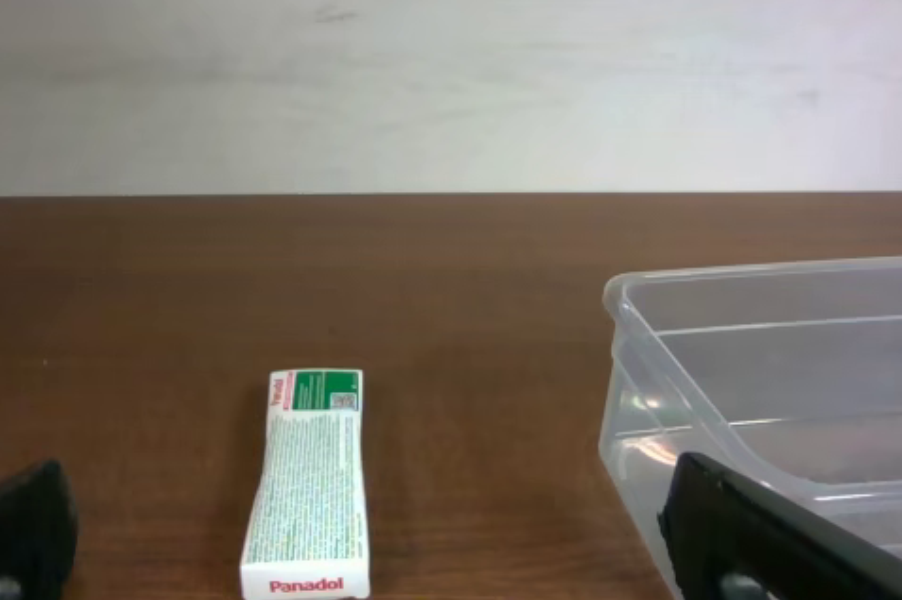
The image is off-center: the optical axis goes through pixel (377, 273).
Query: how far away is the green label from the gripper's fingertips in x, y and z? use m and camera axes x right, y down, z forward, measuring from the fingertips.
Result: -0.025, 0.026, 0.227
